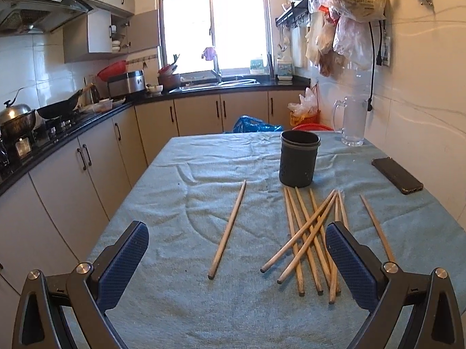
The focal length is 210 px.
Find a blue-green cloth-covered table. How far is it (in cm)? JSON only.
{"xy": [178, 326], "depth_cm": 17.3}
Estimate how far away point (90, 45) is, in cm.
111.7
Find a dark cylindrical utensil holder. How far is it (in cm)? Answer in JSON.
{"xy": [299, 158], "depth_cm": 38.9}
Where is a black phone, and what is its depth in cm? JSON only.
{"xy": [397, 175], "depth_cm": 40.8}
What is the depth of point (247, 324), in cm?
17.8
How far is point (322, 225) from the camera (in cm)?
30.9
